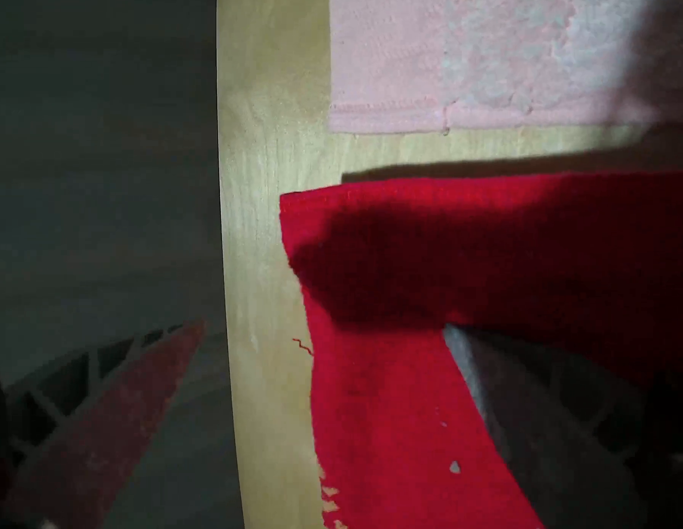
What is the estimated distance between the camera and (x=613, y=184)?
0.072 m

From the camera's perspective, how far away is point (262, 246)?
0.741 feet

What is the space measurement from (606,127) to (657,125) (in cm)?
1.2

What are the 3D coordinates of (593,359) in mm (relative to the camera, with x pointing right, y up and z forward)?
(55, -22, 79)

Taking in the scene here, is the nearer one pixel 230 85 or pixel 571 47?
pixel 571 47

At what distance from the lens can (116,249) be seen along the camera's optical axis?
2.343 ft

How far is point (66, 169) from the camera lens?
604 mm

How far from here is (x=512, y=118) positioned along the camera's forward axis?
0.098 m

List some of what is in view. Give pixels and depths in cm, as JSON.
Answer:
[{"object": "pink towel", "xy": [528, 49], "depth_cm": 8.8}]

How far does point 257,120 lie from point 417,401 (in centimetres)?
16.4

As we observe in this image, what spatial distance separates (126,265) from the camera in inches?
29.05

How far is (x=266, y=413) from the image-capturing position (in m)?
0.272

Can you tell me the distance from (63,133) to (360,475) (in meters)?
0.733

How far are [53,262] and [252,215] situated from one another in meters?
0.646

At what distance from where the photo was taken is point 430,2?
0.346ft

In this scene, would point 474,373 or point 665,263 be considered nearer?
point 665,263

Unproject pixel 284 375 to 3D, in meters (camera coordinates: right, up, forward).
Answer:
(-0.036, -0.071, 0.239)

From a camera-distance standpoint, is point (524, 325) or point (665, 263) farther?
point (524, 325)
